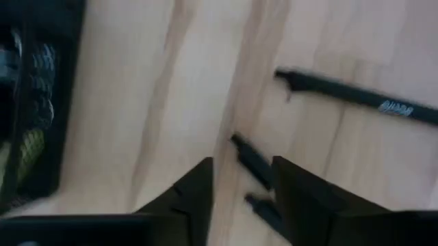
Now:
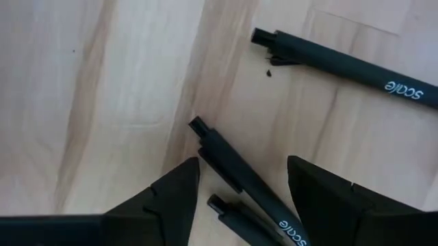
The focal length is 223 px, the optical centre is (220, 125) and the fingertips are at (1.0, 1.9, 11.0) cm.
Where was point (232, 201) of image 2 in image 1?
[264, 198]
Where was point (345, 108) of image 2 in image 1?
[351, 124]
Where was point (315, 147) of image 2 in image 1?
[328, 156]
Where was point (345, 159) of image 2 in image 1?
[352, 166]
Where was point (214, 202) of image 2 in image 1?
[247, 200]
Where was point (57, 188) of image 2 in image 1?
[131, 188]
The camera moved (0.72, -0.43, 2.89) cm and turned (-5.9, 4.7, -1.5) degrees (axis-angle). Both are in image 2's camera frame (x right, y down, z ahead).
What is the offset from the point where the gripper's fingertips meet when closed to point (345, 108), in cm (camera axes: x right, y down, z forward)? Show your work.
In image 1: (351, 124)
Lens distortion: small, but the point shifts too little to triangulate reliably
Depth ≈ 9.0 cm
Right of the camera = (x - centre x) * depth / focal length = (345 - 220) * 9.0 / 223 = 5.0 cm
Down from the camera = (y - centre y) * depth / focal length = (108 - 125) * 9.0 / 223 = -0.7 cm
From the fingertips = (right, down, depth) - fingertips = (5.0, -0.7, 9.0) - (1.0, 1.9, 11.0) = (4.0, -2.6, -2.0) cm
Would closing now pinch that exact spot? no
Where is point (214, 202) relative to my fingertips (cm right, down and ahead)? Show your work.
In image 1: (247, 200)
Lens distortion: small
With the camera's turn undone = (247, 200) rotated by (5.9, -4.7, 1.5) degrees = (226, 175)
Shift in y = 175 - 202 = -27 px
Pixels from centre = 175 - 125 = 50 px
Depth = (focal length * move down - pixels from centre * move ahead) / shift = (223 * (-0.43) - 50 * 2.89) / (-27) = (-95.89 - 144.5) / (-27) = -240.39 / (-27) = 8.9 cm
Right of the camera = (x - centre x) * depth / focal length = (214 - 220) * 8.9 / 223 = -0.2 cm
Down from the camera = (y - centre y) * depth / focal length = (202 - 125) * 8.9 / 223 = 3.1 cm
From the fingertips = (right, down, depth) - fingertips = (-0.2, 3.1, 8.9) - (1.0, 1.9, 11.0) = (-1.2, 1.2, -2.1) cm
Would closing now pinch that exact spot? yes
